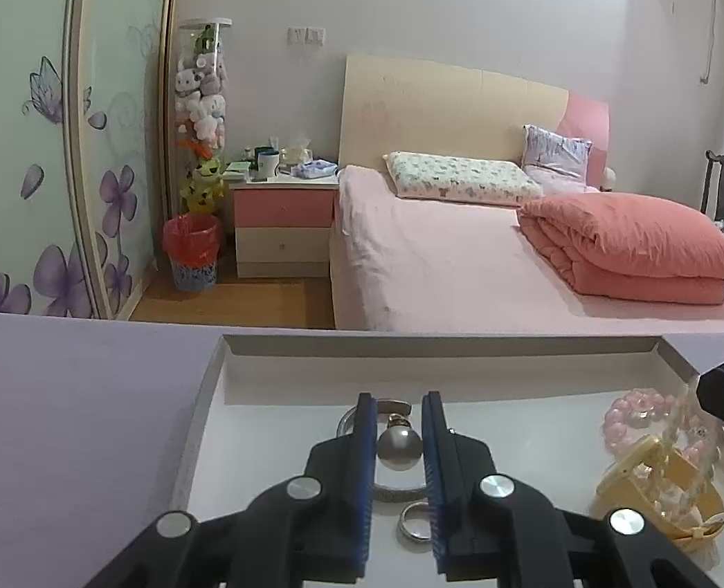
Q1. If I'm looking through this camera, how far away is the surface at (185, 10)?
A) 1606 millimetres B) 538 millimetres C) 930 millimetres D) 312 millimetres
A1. A

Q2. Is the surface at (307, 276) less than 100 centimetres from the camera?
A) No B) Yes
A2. A

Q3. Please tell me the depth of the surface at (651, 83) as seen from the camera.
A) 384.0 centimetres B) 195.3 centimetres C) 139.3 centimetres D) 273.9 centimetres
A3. B

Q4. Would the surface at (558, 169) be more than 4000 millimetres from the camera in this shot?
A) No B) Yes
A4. A

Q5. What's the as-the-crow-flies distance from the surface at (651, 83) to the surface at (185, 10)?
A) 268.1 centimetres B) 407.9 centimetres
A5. A

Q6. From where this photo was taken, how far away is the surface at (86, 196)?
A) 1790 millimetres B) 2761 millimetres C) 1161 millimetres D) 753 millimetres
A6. C

